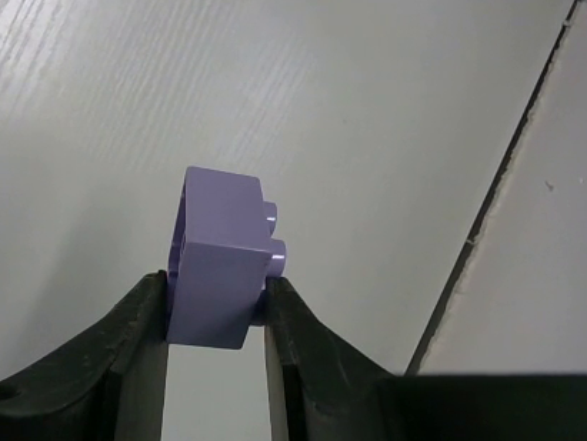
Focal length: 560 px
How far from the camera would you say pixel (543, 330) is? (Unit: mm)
429
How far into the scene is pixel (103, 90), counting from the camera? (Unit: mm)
255
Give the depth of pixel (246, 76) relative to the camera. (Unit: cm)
28.9
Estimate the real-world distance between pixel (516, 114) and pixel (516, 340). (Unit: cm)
16.0
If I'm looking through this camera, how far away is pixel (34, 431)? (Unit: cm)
4.7
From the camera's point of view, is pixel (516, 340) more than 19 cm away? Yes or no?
yes
